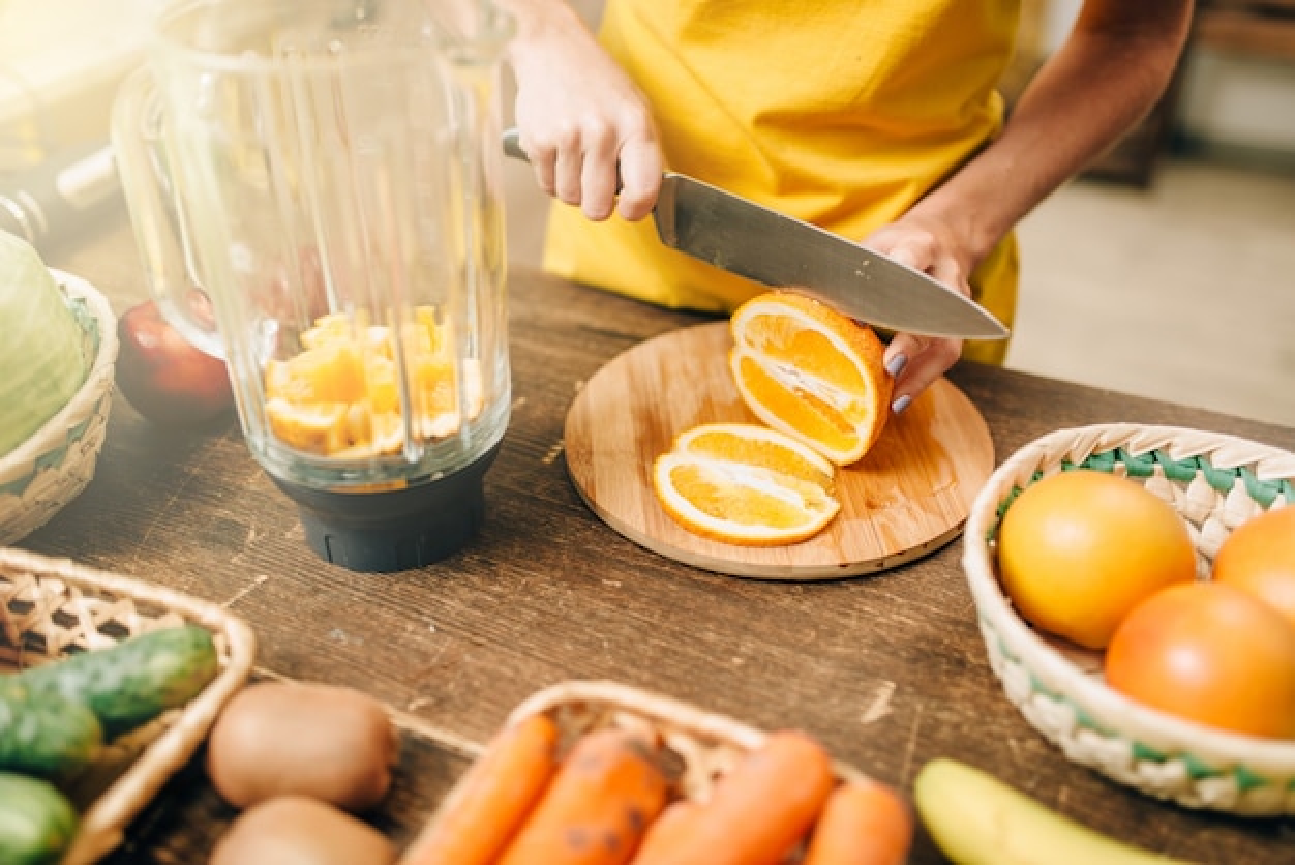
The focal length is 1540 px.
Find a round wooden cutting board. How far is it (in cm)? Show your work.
Position in the image: (706, 392)
Endpoints: (565, 429), (971, 499)
Apparent size = sqrt((971 - 565)**2 + (499 - 429)**2) = 412 px
Physical size ~ 21.7 cm
Depth = focal length * physical size / apparent size = 1540 * 21.7 / 412 = 81.1 cm
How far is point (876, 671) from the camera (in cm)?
69.2
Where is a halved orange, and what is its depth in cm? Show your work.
Position in the image: (745, 485)
Endpoints: (652, 470), (838, 501)
Apparent size = sqrt((838 - 652)**2 + (501 - 470)**2) = 189 px
Physical size ~ 9.6 cm
Depth = focal length * physical size / apparent size = 1540 * 9.6 / 189 = 78.2 cm
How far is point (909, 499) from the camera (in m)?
0.78
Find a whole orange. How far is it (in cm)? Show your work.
Position in the image: (1089, 553)
Endpoints: (1000, 572), (1186, 532)
Apparent size = sqrt((1186 - 1000)**2 + (572 - 532)**2) = 190 px
Physical size ~ 8.2 cm
Depth = focal length * physical size / apparent size = 1540 * 8.2 / 190 = 66.5 cm
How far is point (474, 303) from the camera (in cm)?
72.5
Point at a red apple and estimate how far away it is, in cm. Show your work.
Position in the image: (168, 371)
Endpoints: (118, 319), (214, 419)
Apparent size = sqrt((214 - 118)**2 + (419 - 319)**2) = 139 px
Physical size ~ 7.3 cm
Depth = focal length * physical size / apparent size = 1540 * 7.3 / 139 = 80.9 cm
